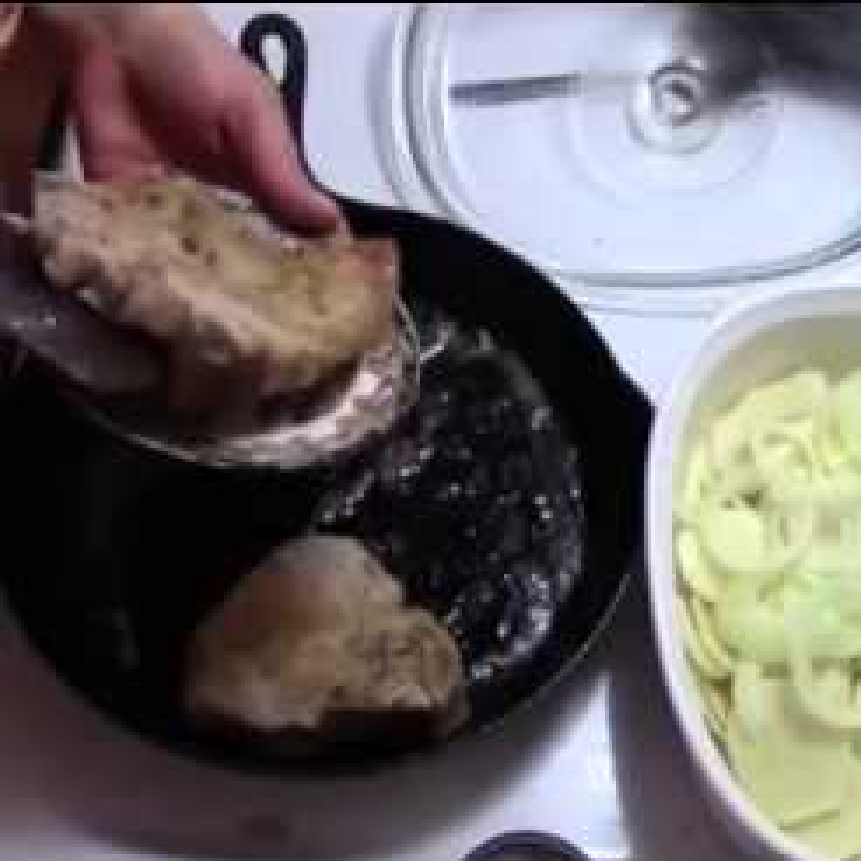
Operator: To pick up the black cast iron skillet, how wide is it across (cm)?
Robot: Approx. 28 cm.
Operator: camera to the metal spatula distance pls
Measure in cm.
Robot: Approx. 88 cm.
